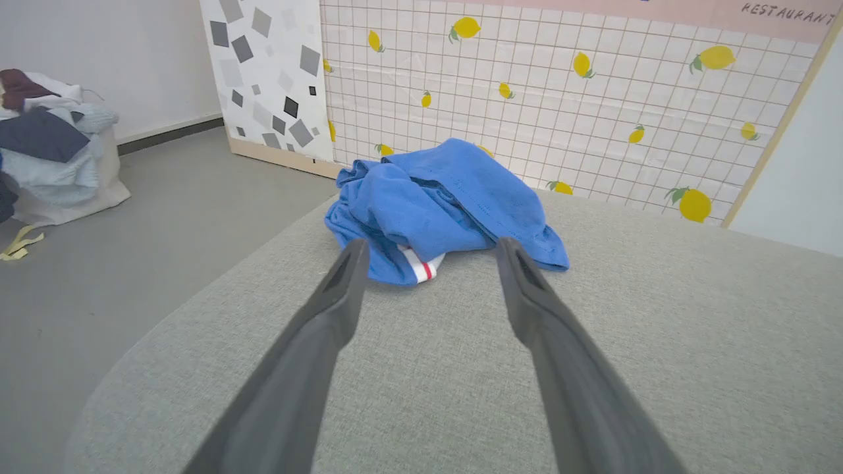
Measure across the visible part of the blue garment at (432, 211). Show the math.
True span: about 20.6 cm
Opposite edges: (325, 222), (539, 201)
Apparent span = sqrt((539 - 325)^2 + (222 - 201)^2) = 215 px
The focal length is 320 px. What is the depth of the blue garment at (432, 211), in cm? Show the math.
Distance from the camera = focal length * true span / apparent span = 320 * 20.6 / 215 = 30.7 cm
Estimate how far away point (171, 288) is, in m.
0.77
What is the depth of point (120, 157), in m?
1.40
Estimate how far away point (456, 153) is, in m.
0.32
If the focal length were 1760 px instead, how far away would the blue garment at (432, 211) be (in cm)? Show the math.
Distance from the camera = focal length * true span / apparent span = 1760 * 20.6 / 215 = 168.6 cm
